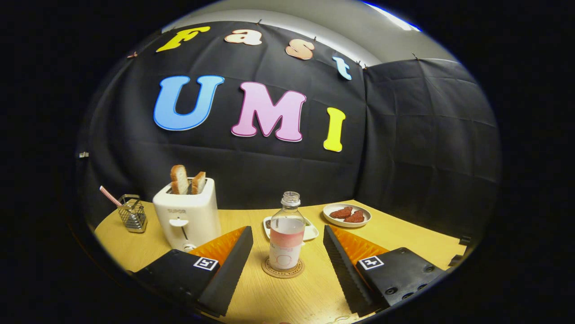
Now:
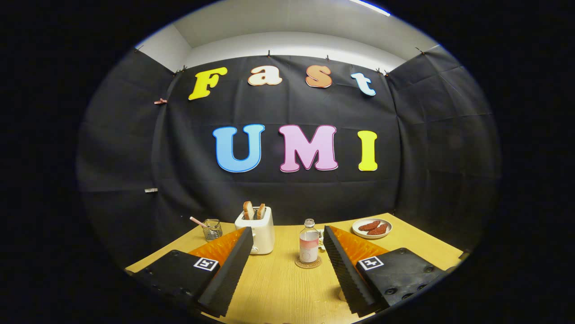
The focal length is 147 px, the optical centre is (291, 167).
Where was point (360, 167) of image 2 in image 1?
[325, 145]
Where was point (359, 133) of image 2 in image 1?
[329, 109]
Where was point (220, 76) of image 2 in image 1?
[199, 33]
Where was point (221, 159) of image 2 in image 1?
[159, 113]
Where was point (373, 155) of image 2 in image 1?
[340, 135]
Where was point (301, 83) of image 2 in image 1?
[280, 49]
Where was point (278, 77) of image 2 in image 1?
[258, 40]
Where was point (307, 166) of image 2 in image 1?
[266, 132]
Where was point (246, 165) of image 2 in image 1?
[187, 122]
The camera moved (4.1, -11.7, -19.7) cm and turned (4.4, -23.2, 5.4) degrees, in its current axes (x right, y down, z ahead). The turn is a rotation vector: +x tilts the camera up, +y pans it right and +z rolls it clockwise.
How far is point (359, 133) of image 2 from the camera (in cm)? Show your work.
Match in image 1: (329, 109)
Lens distortion: too large to triangulate
Depth by eye ~ 89.9 cm
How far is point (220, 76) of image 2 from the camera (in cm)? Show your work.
Match in image 1: (199, 33)
Lens distortion: too large to triangulate
Depth by eye ~ 75.5 cm
